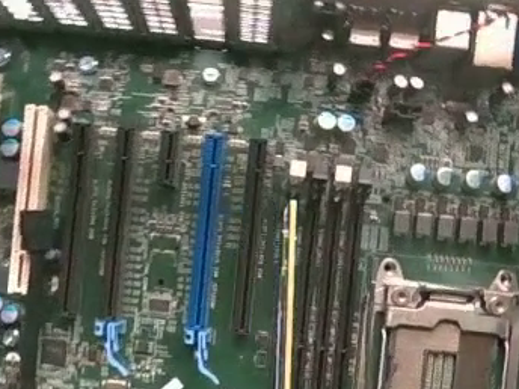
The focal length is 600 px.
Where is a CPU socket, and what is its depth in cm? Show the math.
Location: (438, 368)
Edge pixels: (359, 365), (516, 376)
Size in pixels = √((516 - 359)² + (376 - 365)²) = 157 px
Physical size ≈ 7.6 cm
Depth = focal length × physical size / size in pixels = 600 × 7.6 / 157 = 29.0 cm
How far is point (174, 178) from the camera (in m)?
0.28
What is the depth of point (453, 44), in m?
0.26
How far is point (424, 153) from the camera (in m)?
0.28
